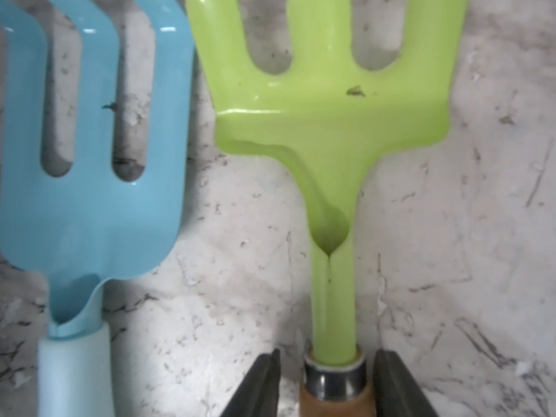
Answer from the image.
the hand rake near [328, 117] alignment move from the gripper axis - Right: 0 cm, up: 7 cm.
